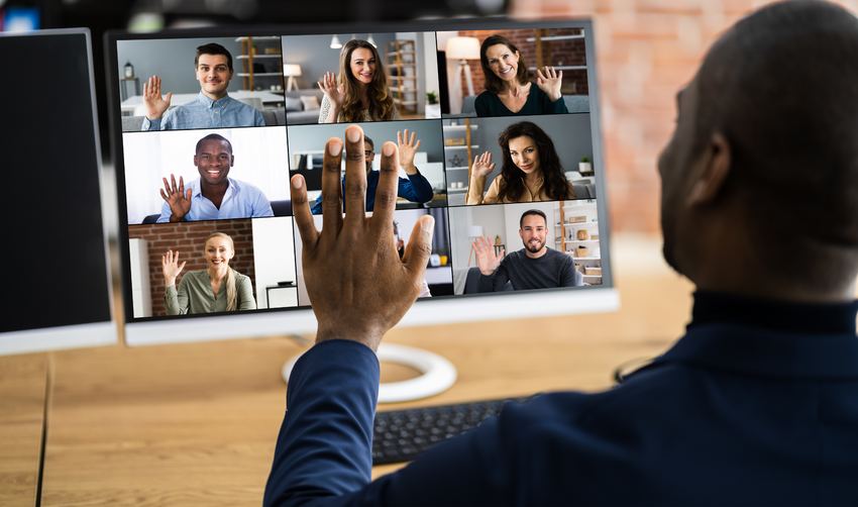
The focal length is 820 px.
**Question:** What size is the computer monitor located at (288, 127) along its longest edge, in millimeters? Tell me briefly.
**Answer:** Around 520 mm long.

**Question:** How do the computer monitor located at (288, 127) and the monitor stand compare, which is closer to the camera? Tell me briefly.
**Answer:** That would be the computer monitor.

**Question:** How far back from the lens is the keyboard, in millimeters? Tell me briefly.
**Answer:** 976 mm or so.

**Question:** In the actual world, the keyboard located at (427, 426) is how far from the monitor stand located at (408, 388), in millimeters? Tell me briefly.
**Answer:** roughly 136 mm

